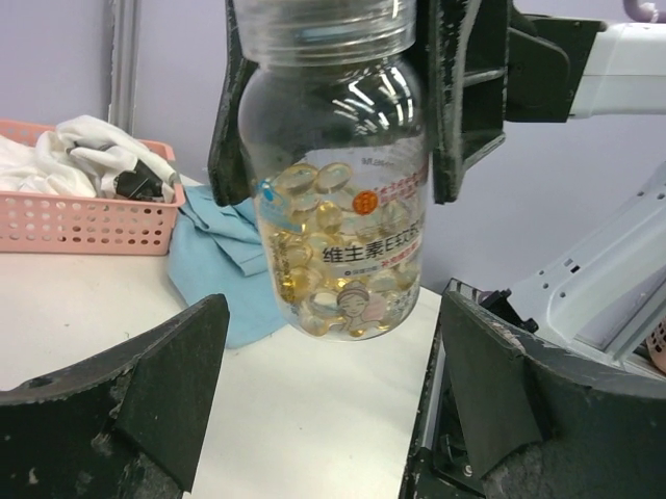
Query: Distance from camera: which is greater, pixel (589, 110) or pixel (259, 321)?
Result: Pixel (259, 321).
Query: How far is pixel (556, 442) from me, looking through this camera?
Result: 7.0 cm.
Query: So how far away from us is pixel (71, 466) in this picture?
Result: 6.1 cm.
Query: Estimate the camera's range to pixel (590, 157).
Result: 59.8 cm.
Query: What is the depth value of pixel (487, 244)?
Result: 69.9 cm.
